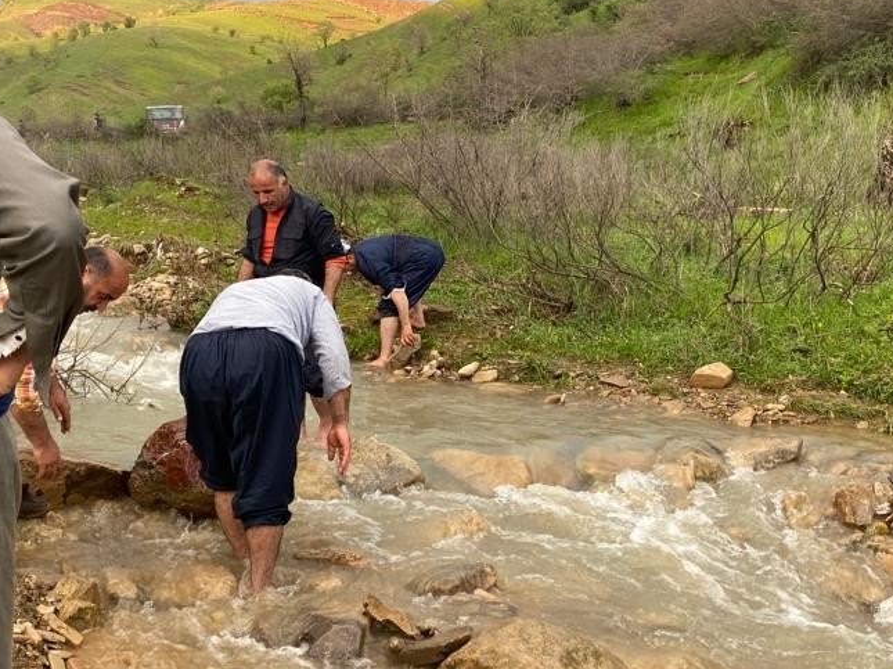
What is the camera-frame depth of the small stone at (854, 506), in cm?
519.5
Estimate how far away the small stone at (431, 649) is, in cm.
353.5
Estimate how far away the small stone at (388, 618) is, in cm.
376.8
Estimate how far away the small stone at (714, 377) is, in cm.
755.9
